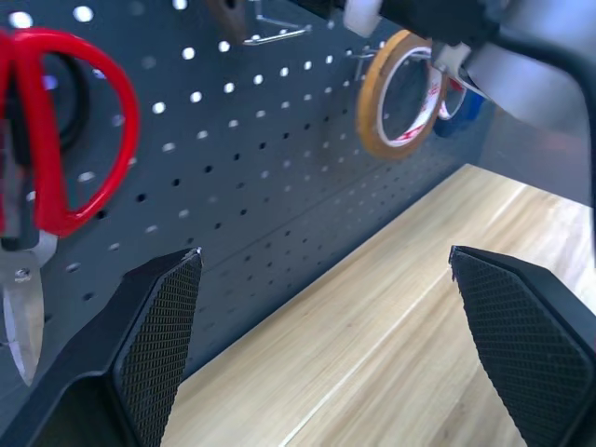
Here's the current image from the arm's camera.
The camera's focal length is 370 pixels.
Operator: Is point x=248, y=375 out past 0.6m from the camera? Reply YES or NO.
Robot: NO.
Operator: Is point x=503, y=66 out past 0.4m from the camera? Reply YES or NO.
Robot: NO.
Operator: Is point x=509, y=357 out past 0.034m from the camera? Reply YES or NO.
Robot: YES.
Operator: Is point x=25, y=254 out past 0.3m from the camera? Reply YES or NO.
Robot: NO.
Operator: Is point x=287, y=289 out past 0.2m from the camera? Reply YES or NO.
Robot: YES.
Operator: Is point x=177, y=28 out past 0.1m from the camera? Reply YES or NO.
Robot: YES.
